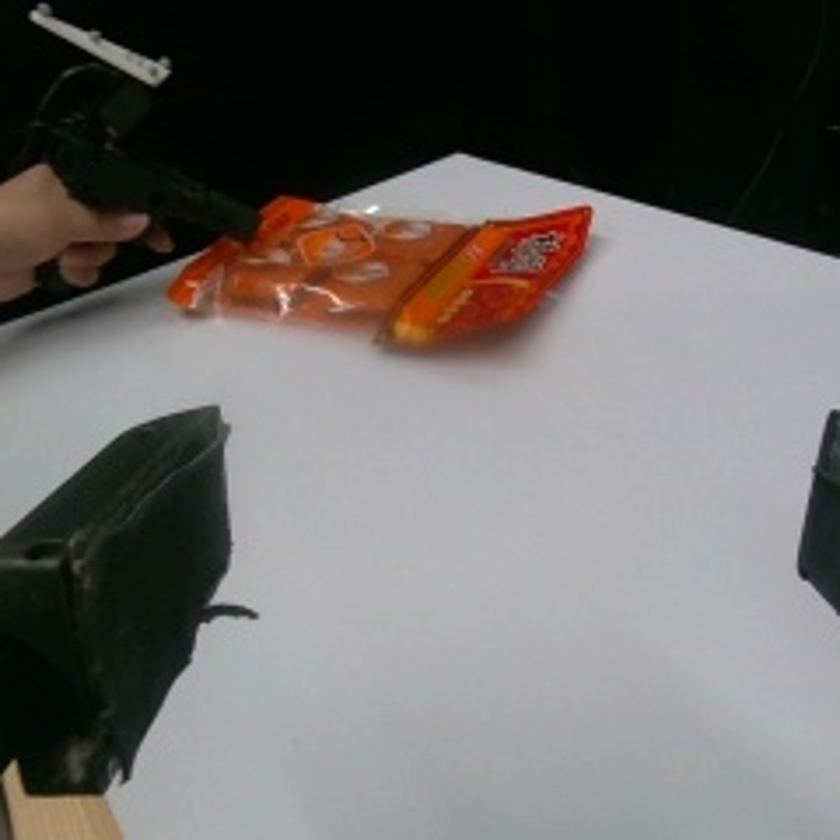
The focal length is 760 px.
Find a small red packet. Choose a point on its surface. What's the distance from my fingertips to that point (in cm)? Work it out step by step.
Where the fingertips would meet: pixel (499, 463), depth ≈ 11.2 cm
Small red packet: pixel (421, 281), depth ≈ 49.6 cm
Ahead = object depth − fingertip depth = 49.6 − 11.2 = 38.4 cm
Right of the fingertips ≈ -2.0 cm
Down from the fingertips ≈ -9.6 cm
Distance = √(ahead² + right² + down²) = √(38.4² + (-2.0)² + (-9.6)²) = 39.6 cm
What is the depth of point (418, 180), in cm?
69.6
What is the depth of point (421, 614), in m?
0.300
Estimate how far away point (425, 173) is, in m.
0.711
